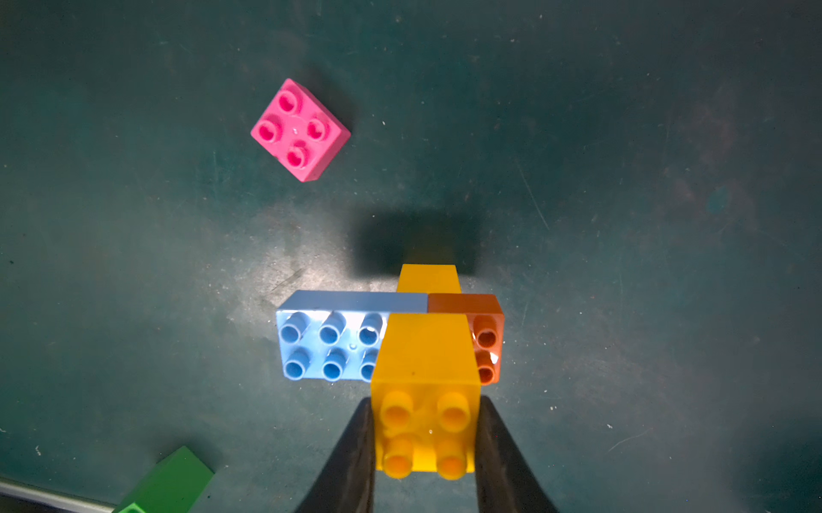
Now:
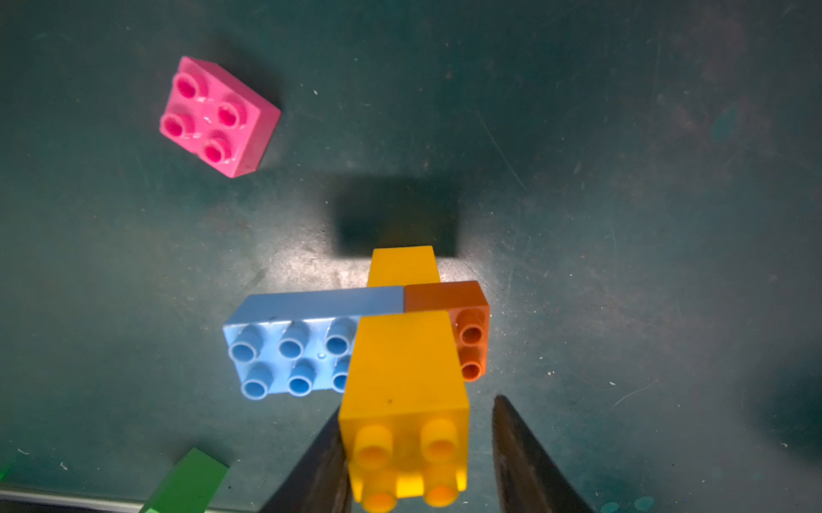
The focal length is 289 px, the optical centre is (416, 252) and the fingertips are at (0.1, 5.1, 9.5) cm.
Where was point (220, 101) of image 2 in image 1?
[311, 118]
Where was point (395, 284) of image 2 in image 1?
[421, 291]
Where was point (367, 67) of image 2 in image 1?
[431, 109]
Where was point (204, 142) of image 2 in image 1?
[288, 148]
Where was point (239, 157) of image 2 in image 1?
[313, 165]
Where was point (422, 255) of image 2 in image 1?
[446, 272]
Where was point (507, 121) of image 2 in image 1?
[541, 170]
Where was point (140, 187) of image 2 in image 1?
[209, 179]
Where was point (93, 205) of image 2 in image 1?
[159, 188]
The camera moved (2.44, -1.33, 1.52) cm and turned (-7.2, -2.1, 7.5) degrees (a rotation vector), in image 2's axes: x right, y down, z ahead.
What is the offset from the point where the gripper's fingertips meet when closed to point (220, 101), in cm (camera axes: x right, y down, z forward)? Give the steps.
Match in image 1: (311, 118)
Lens distortion: small
With the camera's turn undone = (311, 118) rotated by (7.2, 2.1, -7.5) degrees = (297, 89)
Parallax in x = 297 - 220 = 77 px
Pixels from centre = 297 - 416 = -119 px
Depth = (focal length * move right - pixels from centre * move ahead) / parallax = (289 * 2.44 - (-119) * 1.52) / 77 = (705.16 - (-180.88)) / 77 = 886.04 / 77 = 11.5 cm
Right of the camera ≈ -7.9 cm
Down from the camera ≈ -5.6 cm
From the fingertips = (right, down, depth) - fingertips = (-7.9, -5.6, 11.5) - (0.1, 5.1, 9.5) = (-8.0, -10.7, 2.0) cm
If I closed now, would that point be between the fingertips? no
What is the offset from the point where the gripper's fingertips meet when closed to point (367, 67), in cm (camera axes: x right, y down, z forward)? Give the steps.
Match in image 1: (431, 109)
Lens distortion: small
With the camera's turn undone = (431, 109) rotated by (7.2, 2.1, -7.5) degrees = (420, 59)
Parallax in x = 420 - 367 = 53 px
Pixels from centre = 420 - 416 = 4 px
Depth = (focal length * move right - pixels from centre * move ahead) / parallax = (289 * 2.44 - 4 * 1.52) / 53 = (705.16 - 6.08) / 53 = 699.08 / 53 = 13.2 cm
Right of the camera ≈ -2.3 cm
Down from the camera ≈ -7.9 cm
From the fingertips = (right, down, depth) - fingertips = (-2.3, -7.9, 13.2) - (0.1, 5.1, 9.5) = (-2.4, -13.0, 3.7) cm
If I closed now, would that point be between the fingertips? no
